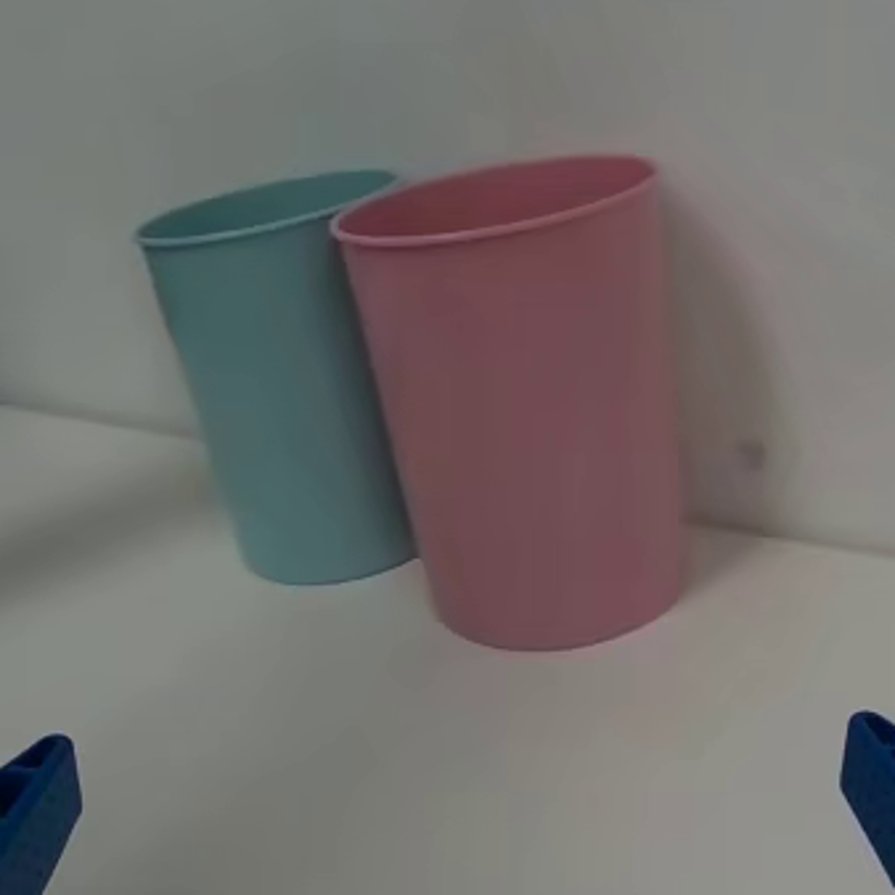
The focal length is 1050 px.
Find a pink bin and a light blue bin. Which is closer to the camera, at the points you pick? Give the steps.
Pink bin: pixel (525, 361), depth ≈ 46.6 cm
Light blue bin: pixel (260, 313), depth ≈ 56.5 cm
Depths: 46.6 < 56.5
Closer to the camera: pink bin
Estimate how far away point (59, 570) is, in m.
0.725
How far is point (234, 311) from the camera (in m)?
0.567
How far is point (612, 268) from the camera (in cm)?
46.2
